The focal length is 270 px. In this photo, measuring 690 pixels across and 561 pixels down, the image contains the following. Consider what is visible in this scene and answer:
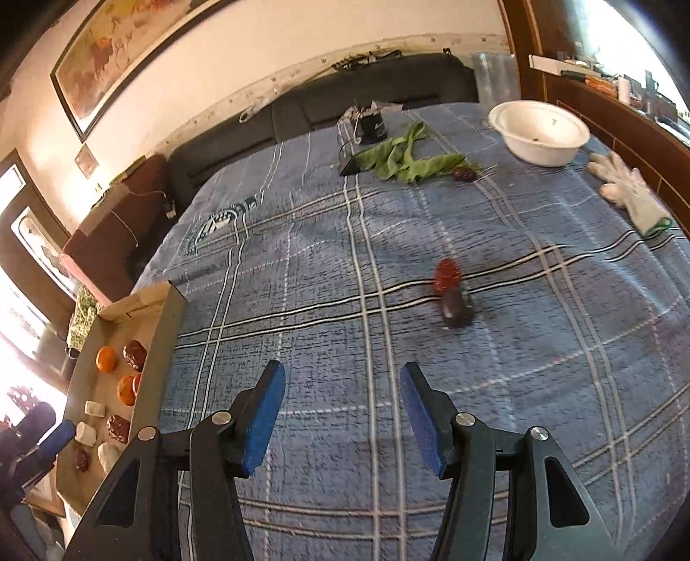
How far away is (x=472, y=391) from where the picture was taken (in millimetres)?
141

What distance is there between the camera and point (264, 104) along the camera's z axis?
1.032 metres

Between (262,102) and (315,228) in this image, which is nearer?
(315,228)

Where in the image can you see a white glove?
(628, 192)

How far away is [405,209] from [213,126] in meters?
1.655

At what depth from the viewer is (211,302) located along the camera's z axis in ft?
0.902

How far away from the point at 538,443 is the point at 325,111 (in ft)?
4.405

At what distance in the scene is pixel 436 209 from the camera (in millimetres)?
244

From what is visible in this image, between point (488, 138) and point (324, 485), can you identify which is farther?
point (488, 138)

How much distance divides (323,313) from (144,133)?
212.9 cm

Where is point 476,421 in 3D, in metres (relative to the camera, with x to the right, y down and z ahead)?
(0.045, 0.041, 0.073)

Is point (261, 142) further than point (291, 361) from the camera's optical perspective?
Yes

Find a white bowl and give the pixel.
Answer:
(541, 132)

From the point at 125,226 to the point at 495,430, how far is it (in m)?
1.748

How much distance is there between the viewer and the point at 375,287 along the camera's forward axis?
213mm

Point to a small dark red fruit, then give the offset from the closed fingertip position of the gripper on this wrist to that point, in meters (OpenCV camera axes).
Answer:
[465,174], offset (0.144, -0.181, 0.132)

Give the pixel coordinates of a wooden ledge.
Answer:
(625, 130)

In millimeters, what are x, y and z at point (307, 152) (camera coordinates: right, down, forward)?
(-66, -290, 474)

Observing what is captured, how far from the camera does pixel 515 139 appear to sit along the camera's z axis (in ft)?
0.774

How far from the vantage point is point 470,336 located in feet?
0.536

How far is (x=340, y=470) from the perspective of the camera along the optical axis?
13.7 cm
